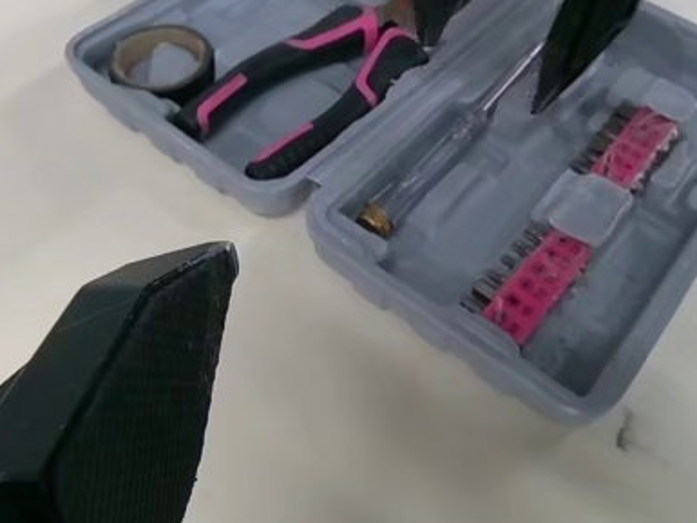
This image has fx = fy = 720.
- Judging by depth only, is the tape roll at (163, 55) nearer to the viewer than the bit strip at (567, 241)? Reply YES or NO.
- NO.
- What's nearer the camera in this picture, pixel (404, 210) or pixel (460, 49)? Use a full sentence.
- Of pixel (404, 210) and pixel (460, 49), nearest the camera position is pixel (404, 210).
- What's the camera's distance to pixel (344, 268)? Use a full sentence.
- From the lens, pixel (344, 268) is about 241 mm away.
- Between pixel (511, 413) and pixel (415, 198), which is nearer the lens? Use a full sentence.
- Pixel (415, 198) and pixel (511, 413) differ in depth, and the closer of them is pixel (511, 413).
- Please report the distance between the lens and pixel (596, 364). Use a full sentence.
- The estimated depth of pixel (596, 364) from the camera is 226 mm.
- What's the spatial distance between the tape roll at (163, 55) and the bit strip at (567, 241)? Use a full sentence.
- The segment joining the tape roll at (163, 55) and the bit strip at (567, 241) has a length of 183 mm.
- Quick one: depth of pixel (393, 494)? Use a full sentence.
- The depth at pixel (393, 494) is 209 mm.
